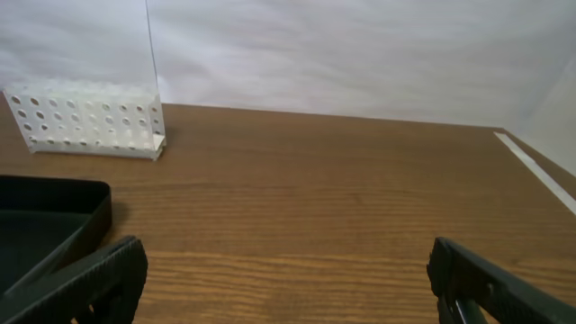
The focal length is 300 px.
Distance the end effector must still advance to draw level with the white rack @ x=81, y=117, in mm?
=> About 305 millimeters along the axis.
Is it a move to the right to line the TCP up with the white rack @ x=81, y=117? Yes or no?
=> no
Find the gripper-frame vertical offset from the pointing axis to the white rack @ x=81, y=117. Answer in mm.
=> Move the gripper 59 millimeters down.
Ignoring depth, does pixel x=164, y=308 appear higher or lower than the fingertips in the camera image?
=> In the camera image, pixel x=164, y=308 appears lower than the fingertips.
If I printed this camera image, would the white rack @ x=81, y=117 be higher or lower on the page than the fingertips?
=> In the camera image, the white rack @ x=81, y=117 appears higher than the fingertips.
